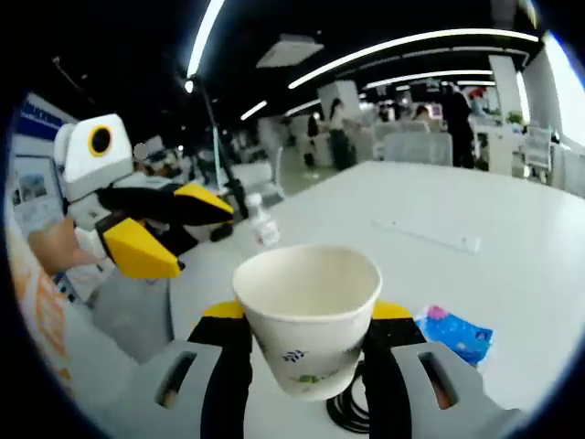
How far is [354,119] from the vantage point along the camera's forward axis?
3.631 m

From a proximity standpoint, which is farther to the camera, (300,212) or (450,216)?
(300,212)

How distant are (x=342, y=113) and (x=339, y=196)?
3.173 metres

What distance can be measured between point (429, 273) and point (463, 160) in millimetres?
2655

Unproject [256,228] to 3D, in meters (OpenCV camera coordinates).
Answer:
(-0.102, 0.031, 0.414)

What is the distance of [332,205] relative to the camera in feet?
2.261

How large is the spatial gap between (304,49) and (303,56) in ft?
0.783

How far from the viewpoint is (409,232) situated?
0.425m

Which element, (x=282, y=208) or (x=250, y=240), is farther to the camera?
(x=282, y=208)

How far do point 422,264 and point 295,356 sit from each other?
356 millimetres

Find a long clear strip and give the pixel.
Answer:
(430,236)

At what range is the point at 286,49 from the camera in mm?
2360

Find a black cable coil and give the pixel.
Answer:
[352, 408]

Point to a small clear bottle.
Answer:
(263, 222)

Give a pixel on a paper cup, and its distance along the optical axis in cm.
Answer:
[308, 311], 9.7 cm

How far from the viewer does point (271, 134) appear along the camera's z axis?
4646 millimetres

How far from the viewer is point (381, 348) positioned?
5.8 cm

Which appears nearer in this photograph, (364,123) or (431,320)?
(431,320)

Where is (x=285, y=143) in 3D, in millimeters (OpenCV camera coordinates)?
(-459, -1837, 4798)

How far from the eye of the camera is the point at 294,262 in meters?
0.101

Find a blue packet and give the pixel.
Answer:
(454,334)

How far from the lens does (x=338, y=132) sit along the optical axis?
3.427 meters

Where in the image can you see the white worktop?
[475,265]
